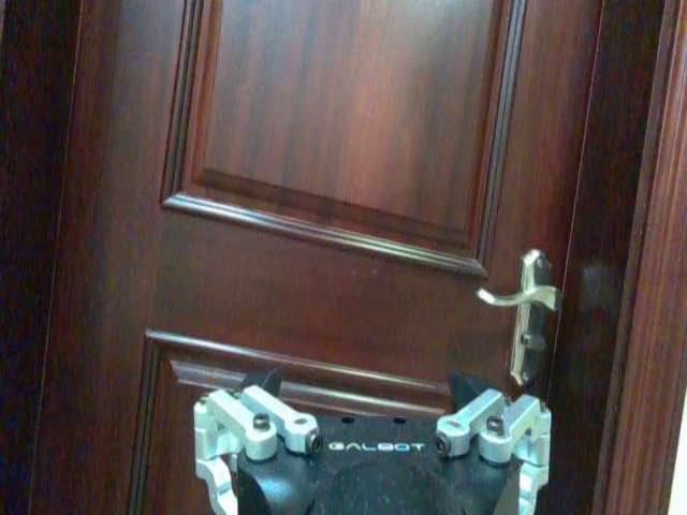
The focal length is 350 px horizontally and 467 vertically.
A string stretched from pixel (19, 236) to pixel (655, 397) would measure 722 millimetres.
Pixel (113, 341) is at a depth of 450 millimetres.
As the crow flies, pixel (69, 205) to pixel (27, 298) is 92 millimetres.
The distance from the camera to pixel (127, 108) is 435 millimetres.
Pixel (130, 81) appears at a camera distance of 433 millimetres.
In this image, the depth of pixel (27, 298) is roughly 395 millimetres.
